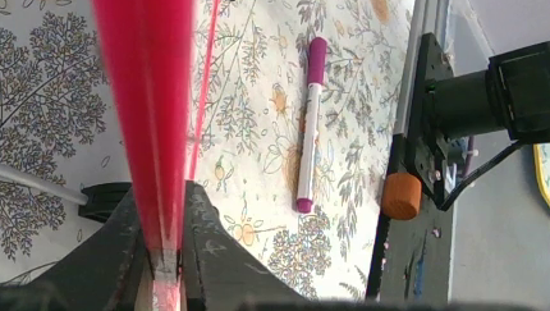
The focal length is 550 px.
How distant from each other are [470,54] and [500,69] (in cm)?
26.0

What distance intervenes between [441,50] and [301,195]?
1.252ft

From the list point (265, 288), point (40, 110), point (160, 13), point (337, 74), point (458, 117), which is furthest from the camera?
point (458, 117)

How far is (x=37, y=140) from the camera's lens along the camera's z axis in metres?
0.224

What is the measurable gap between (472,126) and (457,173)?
7.4 cm

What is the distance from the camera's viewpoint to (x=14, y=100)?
8.58 inches

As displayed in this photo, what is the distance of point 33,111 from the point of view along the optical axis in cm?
22.4

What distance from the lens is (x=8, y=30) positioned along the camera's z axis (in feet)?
0.721

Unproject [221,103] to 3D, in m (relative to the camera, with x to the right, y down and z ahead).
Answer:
(-0.033, -0.032, 0.335)

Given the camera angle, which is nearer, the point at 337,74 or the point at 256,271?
the point at 256,271

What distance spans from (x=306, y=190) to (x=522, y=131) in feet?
0.857

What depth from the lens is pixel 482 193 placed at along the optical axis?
2.333 feet

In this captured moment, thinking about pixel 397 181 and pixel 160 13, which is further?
pixel 397 181

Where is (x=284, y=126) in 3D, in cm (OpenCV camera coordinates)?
(0.5, -2.1, 38.9)

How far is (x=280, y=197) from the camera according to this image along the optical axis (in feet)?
1.212

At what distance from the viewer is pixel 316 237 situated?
39.6cm

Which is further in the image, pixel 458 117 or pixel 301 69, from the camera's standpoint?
pixel 458 117

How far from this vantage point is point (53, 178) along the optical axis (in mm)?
227

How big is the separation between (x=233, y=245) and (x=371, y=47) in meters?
0.459

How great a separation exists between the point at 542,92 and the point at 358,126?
6.75 inches

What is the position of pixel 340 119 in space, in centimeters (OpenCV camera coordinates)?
(5.1, -2.9, 46.0)

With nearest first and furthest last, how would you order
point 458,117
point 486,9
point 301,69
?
1. point 301,69
2. point 458,117
3. point 486,9

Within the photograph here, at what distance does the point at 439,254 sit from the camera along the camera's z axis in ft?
1.836
